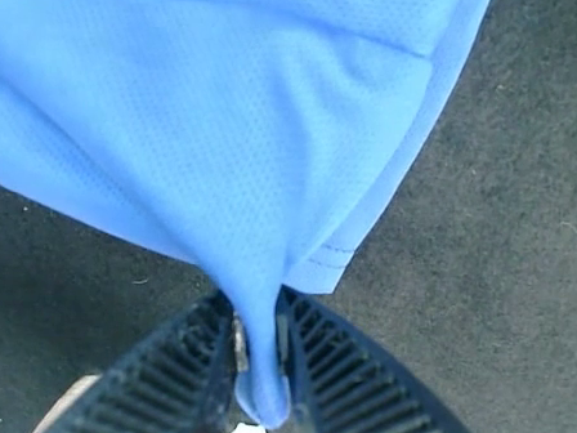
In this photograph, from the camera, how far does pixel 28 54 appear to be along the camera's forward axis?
13.5 cm

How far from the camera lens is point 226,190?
0.131 meters

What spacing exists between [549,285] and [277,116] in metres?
0.110

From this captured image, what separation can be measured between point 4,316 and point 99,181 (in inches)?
3.97

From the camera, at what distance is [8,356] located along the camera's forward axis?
218 millimetres

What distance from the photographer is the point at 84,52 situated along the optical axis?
0.445 ft

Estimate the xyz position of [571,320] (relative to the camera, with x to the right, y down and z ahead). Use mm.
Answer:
(94, 34, 191)

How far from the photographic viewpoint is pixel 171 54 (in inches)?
5.37

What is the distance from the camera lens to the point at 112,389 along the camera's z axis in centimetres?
9.5

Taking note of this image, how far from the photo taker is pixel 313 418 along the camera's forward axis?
9.2cm

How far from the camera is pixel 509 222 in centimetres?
17.5

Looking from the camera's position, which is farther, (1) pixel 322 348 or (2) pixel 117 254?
(2) pixel 117 254

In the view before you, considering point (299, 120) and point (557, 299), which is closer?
point (299, 120)

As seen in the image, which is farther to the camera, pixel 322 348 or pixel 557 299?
pixel 557 299

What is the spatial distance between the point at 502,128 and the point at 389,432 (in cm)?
10.4

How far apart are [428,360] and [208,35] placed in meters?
0.133

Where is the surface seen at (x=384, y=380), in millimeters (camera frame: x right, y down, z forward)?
(16, 28, 98)

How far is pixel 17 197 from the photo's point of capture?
0.185 metres

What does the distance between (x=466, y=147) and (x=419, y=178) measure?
0.016 metres

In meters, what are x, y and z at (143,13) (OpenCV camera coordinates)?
(-0.034, -0.048, 0.138)

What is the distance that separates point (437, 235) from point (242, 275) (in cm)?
7.7
